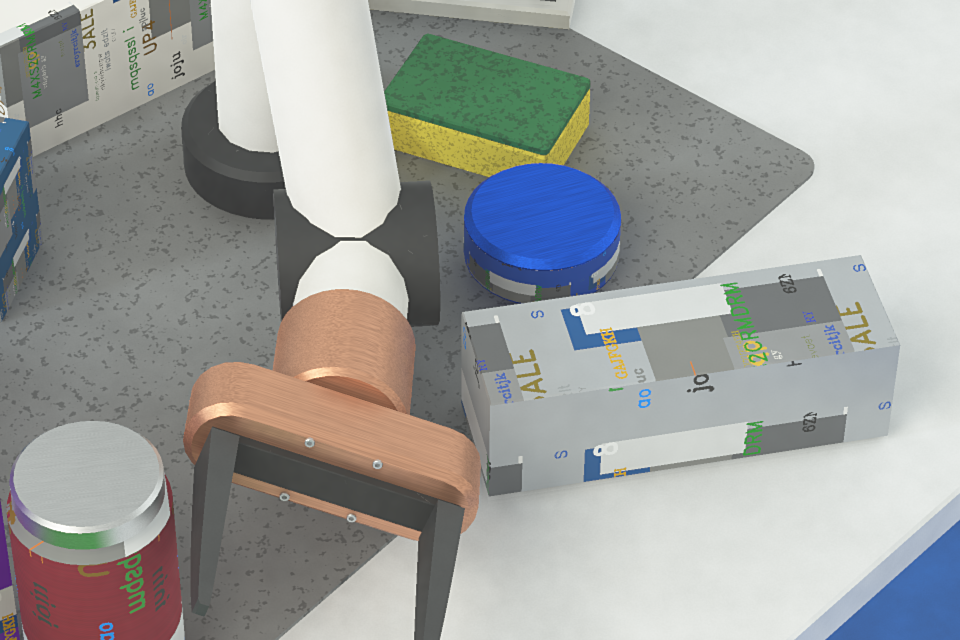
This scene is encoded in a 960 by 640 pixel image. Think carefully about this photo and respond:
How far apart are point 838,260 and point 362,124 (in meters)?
0.259

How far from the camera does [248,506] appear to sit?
5.397ft

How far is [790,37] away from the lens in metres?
1.921

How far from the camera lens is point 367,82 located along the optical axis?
63.89 inches

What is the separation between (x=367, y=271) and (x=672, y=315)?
15.7 centimetres

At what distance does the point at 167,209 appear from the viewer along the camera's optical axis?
5.921ft

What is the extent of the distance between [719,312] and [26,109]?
1.383 feet

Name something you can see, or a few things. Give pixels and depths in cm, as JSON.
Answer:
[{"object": "can", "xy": [541, 233], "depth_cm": 174.1}, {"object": "jar", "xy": [94, 537], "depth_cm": 146.0}]

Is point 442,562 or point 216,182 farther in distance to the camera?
point 216,182

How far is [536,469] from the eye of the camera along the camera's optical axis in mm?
1644

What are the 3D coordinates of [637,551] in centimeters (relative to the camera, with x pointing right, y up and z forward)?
(7.9, -11.6, 162.9)

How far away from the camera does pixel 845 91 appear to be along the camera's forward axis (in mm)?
1886

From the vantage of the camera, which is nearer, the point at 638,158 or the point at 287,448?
the point at 287,448

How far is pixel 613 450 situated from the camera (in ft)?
5.401

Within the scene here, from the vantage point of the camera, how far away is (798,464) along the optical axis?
65.85 inches

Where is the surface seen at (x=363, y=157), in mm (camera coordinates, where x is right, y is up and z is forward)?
(-58, 82, 1632)

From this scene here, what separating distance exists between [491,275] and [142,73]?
0.255 meters

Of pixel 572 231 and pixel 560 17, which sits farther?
pixel 560 17
